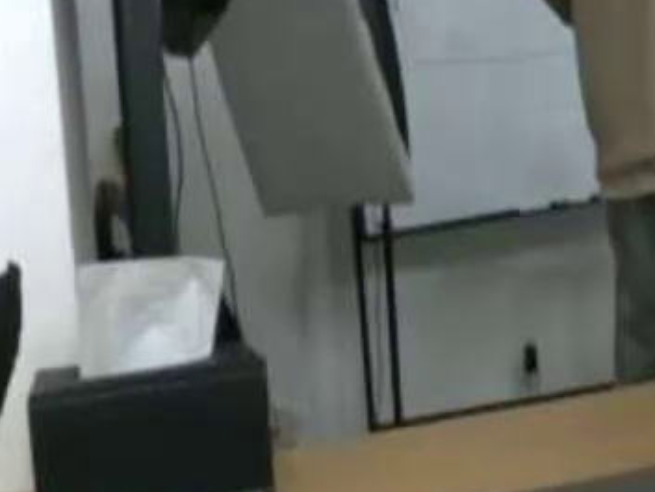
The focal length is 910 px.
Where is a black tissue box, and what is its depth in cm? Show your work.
Position in the image: (164, 440)
Edges: (33, 458), (269, 426)
Size in the image = sqrt((269 - 33)**2 + (458 - 426)**2) = 238 px
Actual size ~ 19.7 cm
Depth = focal length * actual size / size in the image = 910 * 19.7 / 238 = 75.3 cm
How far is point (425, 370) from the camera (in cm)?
328.4
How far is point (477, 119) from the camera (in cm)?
311.8
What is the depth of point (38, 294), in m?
0.894
